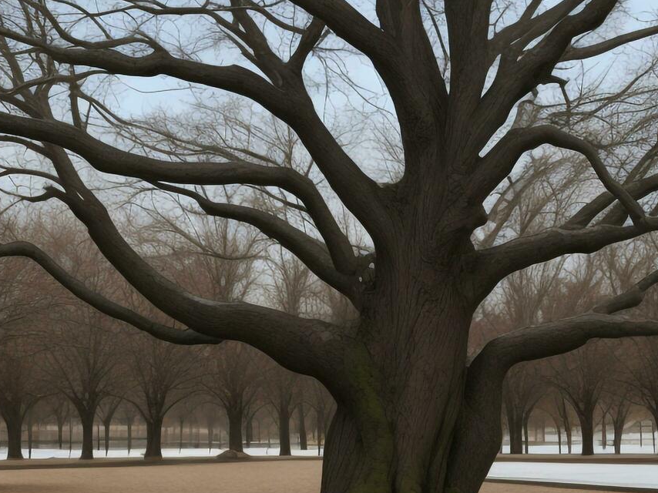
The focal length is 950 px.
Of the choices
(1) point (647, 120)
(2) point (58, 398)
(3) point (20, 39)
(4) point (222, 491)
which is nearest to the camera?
(3) point (20, 39)

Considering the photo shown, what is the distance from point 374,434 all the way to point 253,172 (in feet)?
10.3

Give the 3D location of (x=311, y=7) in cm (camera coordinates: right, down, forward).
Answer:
(-19, -263, 1041)

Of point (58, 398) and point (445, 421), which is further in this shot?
point (58, 398)

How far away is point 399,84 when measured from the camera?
10912mm

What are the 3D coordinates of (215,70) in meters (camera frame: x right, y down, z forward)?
(-1.27, -1.97, 10.61)

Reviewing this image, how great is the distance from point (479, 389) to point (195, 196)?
4284mm

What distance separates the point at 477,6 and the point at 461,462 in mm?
5510

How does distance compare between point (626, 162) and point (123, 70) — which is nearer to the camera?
point (123, 70)

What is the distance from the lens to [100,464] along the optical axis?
111 ft

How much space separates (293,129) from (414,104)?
1.43 meters

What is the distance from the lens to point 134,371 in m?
39.5

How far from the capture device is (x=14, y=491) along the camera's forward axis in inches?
832

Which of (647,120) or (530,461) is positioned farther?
(530,461)

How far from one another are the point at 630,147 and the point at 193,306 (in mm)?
6040

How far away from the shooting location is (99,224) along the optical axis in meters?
11.1

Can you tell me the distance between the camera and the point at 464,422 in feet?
36.0

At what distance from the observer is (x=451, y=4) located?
1149 centimetres

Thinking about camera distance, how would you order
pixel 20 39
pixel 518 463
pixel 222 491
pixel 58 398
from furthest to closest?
pixel 58 398
pixel 518 463
pixel 222 491
pixel 20 39

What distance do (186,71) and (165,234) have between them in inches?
1103

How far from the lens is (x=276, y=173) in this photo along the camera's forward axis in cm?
1081

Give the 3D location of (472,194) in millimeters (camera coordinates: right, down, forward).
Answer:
(1565, -568, 10373)

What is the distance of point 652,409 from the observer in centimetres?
4172
